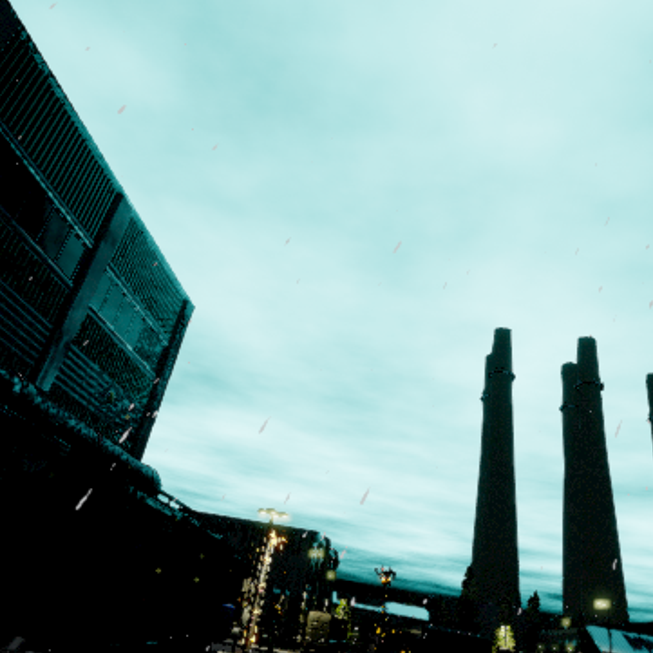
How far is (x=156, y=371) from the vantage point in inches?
1056

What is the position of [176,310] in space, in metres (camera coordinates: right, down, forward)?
(-7.11, -1.02, 27.75)

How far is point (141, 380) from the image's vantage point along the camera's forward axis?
83.6 ft

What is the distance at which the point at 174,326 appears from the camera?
91.2 ft

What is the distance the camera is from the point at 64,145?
58.7 ft

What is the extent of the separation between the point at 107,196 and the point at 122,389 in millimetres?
7841

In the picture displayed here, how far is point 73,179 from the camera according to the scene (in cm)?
1861

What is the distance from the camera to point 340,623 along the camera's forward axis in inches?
3213

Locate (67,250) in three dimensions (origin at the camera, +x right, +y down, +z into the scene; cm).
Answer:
(-852, -267, 1920)

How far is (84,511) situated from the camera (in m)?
14.0

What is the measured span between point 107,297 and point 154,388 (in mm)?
5873

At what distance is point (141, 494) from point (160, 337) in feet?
40.7

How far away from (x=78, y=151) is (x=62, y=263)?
3696 mm

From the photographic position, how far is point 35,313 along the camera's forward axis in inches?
709

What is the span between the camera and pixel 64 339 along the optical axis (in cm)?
1929

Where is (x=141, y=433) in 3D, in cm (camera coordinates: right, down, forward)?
(-785, 427, 2576)
